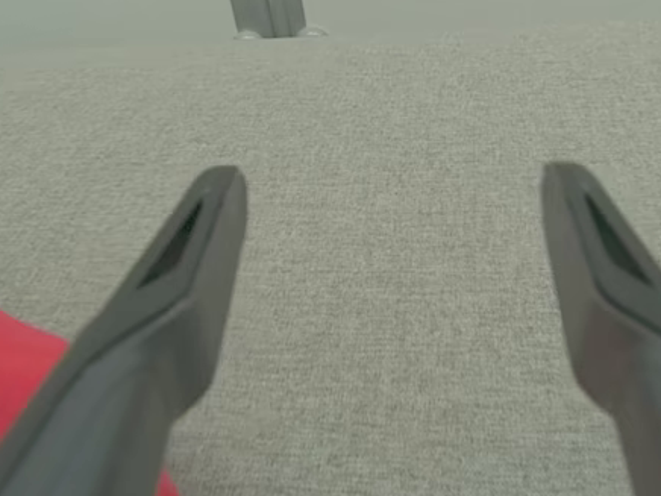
**Question:** What's the range from the camera to the spot at pixel (184, 119)? I need it in centimetres.
**Answer:** 37.8 centimetres from the camera.

**Question:** Which object, the spot at pixel (256, 20) or the spot at pixel (613, 357), has more distance to the camera?
**Answer:** Farther: the spot at pixel (256, 20)

**Question:** What is the depth value of the spot at pixel (255, 351)? I need it in centimetres.
**Answer:** About 25.9 centimetres.

**Question:** From the camera's viewpoint, is the spot at pixel (53, 430) closer in than the spot at pixel (119, 252)?
**Answer:** Yep

